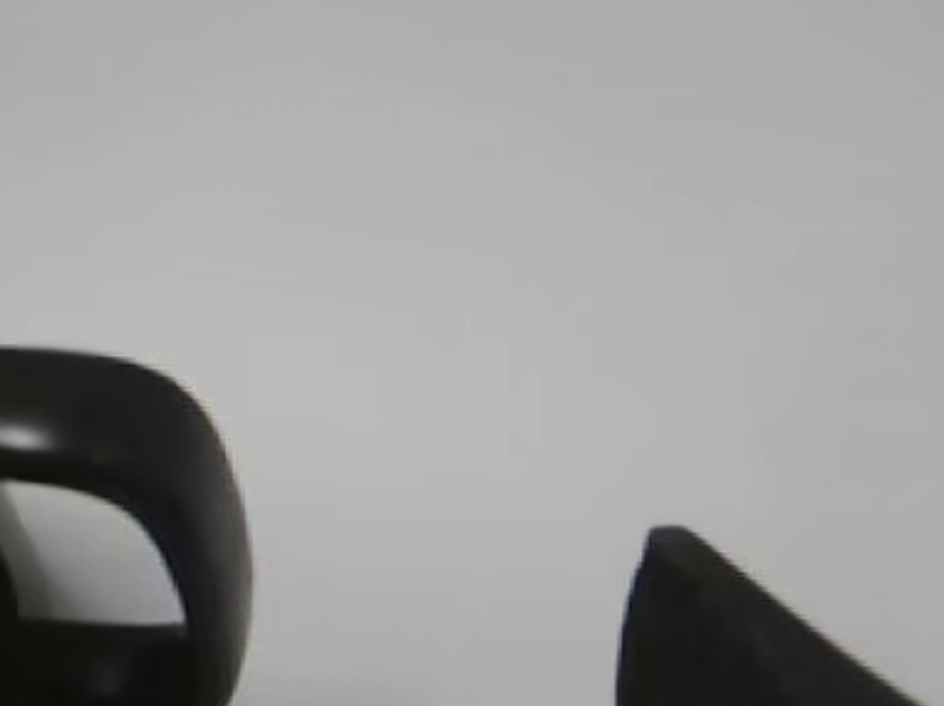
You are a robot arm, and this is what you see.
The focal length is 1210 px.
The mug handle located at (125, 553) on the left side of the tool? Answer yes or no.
yes
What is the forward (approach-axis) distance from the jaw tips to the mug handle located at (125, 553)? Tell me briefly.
Roughly 5.2 cm ahead of the tips.
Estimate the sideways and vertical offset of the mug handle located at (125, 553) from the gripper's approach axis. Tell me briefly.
The gripper should go 2.9 cm left and 2.3 cm down.
